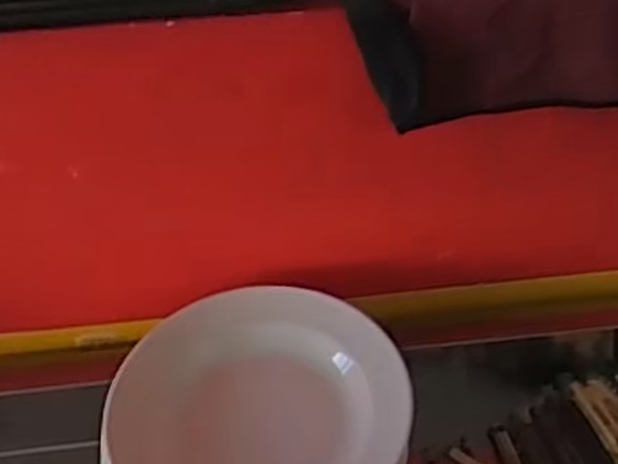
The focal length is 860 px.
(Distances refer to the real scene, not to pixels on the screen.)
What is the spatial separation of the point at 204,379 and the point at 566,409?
343 millimetres

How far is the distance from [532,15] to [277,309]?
29.5 cm

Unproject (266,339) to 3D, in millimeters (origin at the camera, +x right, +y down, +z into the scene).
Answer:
(-33, 83, 680)

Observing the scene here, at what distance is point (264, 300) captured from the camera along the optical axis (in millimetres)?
687

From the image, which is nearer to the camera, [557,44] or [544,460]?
[557,44]

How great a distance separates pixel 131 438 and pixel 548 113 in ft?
1.421

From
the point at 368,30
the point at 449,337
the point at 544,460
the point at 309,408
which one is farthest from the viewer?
the point at 449,337

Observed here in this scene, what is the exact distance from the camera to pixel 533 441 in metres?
0.788

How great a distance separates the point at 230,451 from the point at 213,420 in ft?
0.086

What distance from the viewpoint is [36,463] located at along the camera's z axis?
843 millimetres

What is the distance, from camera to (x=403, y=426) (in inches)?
25.18

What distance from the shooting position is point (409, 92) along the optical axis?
60.6 cm

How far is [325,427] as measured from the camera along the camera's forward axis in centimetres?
65.6

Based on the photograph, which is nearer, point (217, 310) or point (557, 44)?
point (557, 44)

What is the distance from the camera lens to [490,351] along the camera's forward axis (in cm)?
86.0

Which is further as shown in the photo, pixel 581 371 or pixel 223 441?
pixel 581 371

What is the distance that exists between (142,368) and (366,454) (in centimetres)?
18.2

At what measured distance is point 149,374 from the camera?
2.202ft

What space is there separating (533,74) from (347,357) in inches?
10.01

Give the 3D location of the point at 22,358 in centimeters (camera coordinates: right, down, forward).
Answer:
(-26.2, 11.6, 81.4)

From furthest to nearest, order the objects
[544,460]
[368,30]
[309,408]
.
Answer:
1. [544,460]
2. [309,408]
3. [368,30]

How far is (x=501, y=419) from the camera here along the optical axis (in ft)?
2.676

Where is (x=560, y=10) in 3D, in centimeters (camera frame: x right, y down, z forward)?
(18.0, -15.8, 59.9)
